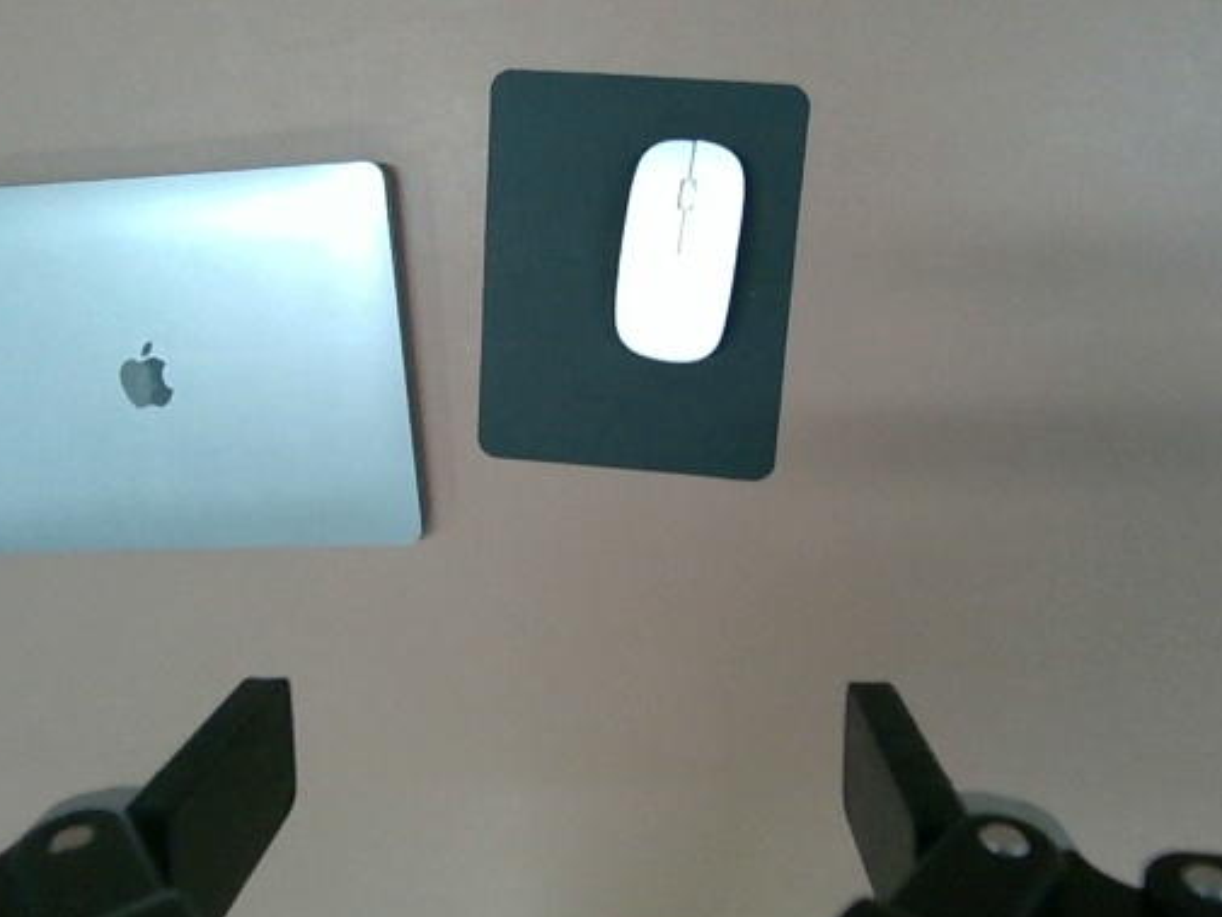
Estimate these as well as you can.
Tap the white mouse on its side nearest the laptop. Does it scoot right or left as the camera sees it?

Right

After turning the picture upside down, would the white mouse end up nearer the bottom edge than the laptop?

Yes

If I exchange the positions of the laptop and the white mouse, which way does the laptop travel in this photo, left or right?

Right

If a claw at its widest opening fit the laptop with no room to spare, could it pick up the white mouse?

Yes

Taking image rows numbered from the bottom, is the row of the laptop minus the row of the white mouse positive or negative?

Negative

